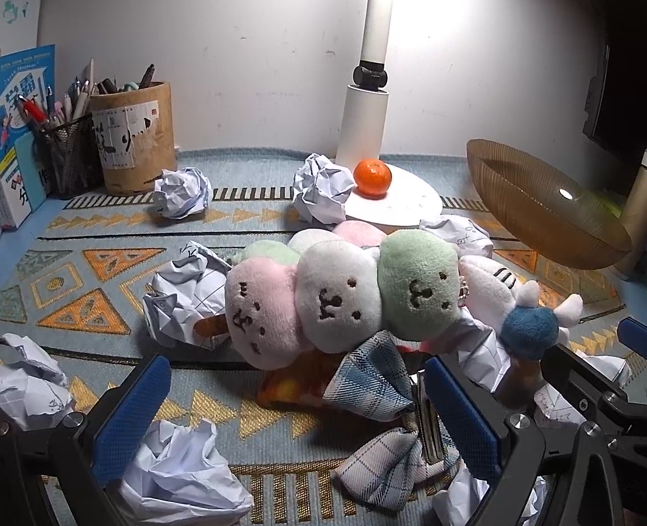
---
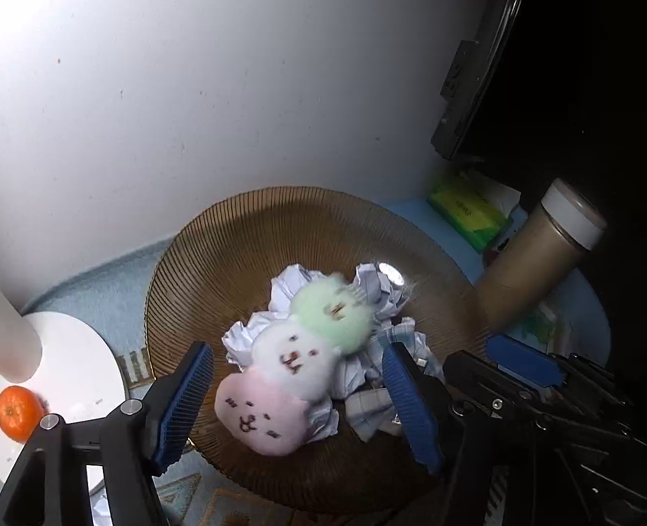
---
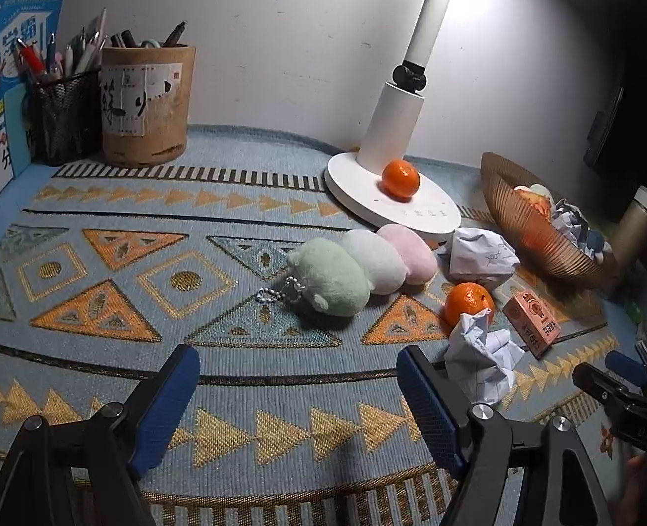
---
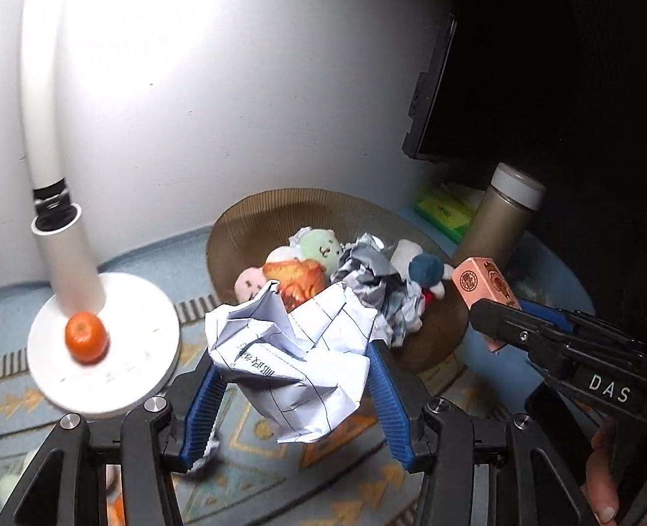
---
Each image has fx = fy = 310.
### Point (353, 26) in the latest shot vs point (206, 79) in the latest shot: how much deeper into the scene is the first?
0.047 m

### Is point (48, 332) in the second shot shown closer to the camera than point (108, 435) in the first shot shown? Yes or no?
no

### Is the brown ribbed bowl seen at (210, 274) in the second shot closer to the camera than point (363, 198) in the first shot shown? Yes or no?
yes

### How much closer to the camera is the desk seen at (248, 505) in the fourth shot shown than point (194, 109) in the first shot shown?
0.165 m

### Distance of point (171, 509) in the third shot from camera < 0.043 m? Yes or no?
no

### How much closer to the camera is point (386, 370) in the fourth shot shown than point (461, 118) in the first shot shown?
0.284 m

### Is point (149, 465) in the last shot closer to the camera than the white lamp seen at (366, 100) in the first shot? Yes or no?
yes

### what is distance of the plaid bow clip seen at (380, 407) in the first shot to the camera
0.119 m

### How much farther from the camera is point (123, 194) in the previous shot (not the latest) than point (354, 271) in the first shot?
0.090 m

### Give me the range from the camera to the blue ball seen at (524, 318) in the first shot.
0.142 m

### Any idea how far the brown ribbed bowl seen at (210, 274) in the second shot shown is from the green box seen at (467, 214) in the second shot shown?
0.400 m

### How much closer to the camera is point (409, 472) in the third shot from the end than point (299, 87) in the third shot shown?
0.164 m

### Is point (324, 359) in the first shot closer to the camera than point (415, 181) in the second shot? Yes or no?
yes

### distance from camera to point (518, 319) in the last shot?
0.131 m

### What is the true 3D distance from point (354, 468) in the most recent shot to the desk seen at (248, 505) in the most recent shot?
0.088 m

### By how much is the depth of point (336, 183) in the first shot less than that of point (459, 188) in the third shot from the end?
0.244 m

